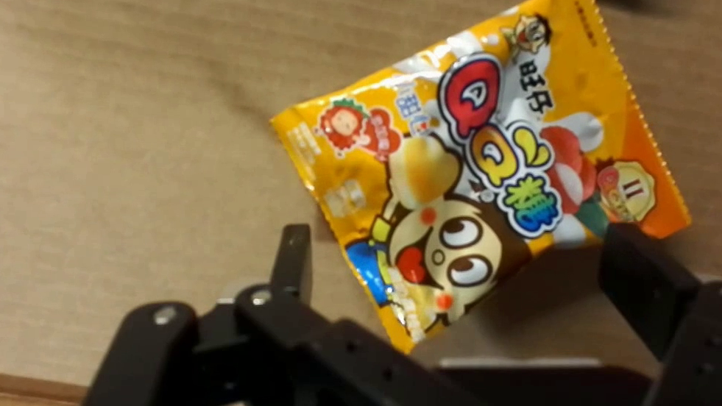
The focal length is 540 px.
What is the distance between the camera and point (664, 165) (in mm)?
181

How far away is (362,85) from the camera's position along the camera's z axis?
17.2 centimetres

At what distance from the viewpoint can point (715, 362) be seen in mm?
89

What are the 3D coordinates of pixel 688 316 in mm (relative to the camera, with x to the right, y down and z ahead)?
(62, 22, 103)

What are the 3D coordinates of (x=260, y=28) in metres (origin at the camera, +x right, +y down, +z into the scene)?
(-0.033, -0.058, 0.177)

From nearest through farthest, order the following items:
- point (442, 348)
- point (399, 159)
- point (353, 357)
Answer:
1. point (353, 357)
2. point (399, 159)
3. point (442, 348)

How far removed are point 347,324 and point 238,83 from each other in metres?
0.108

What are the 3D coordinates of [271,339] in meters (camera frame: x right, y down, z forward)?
(-0.017, 0.026, 0.102)

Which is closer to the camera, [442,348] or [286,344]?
[286,344]

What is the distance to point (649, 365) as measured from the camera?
0.202 meters

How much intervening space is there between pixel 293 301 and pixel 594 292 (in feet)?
0.422

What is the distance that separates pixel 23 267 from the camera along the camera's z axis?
18.2 cm

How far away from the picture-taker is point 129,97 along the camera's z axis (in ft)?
0.581

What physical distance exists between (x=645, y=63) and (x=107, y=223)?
19.2 cm

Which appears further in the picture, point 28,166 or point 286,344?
point 28,166

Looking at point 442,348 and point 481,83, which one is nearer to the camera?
point 481,83

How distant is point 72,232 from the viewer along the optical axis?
0.596 ft

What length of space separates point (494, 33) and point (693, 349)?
0.112 metres

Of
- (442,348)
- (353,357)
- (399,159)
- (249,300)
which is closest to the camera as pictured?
(353,357)

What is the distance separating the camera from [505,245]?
16.9cm

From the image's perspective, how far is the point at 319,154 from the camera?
0.173 metres

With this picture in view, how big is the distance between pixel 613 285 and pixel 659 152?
0.179 ft

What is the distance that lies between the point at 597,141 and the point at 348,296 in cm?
9.9
